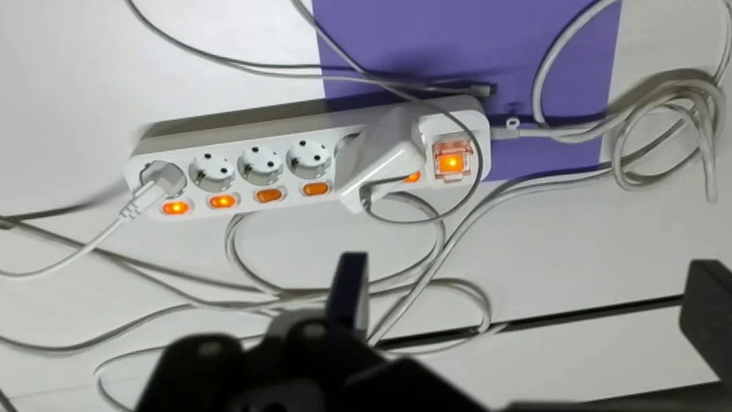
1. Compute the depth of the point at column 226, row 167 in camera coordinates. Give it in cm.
approximately 53.6 centimetres
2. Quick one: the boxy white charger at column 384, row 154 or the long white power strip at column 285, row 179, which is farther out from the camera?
the long white power strip
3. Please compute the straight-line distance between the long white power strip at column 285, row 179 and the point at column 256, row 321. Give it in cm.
approximately 21.3 centimetres
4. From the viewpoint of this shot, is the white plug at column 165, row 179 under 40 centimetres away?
nope
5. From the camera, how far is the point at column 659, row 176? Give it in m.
approximately 0.575 metres
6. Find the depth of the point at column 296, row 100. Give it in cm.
approximately 52.6 centimetres
